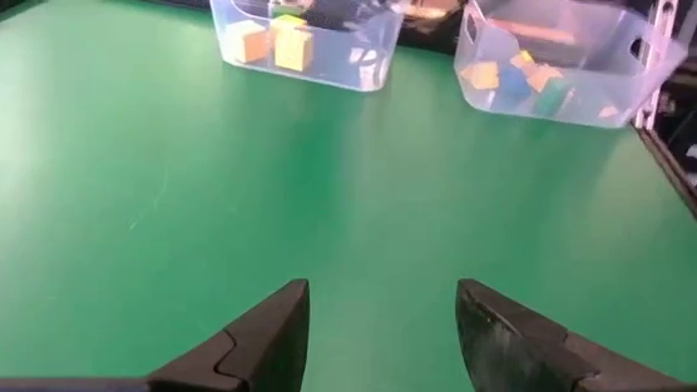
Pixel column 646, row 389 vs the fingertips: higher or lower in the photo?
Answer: lower
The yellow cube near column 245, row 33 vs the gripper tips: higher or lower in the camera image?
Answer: higher
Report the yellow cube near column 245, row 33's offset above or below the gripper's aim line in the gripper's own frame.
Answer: up 101mm
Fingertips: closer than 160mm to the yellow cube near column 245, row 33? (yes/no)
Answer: no
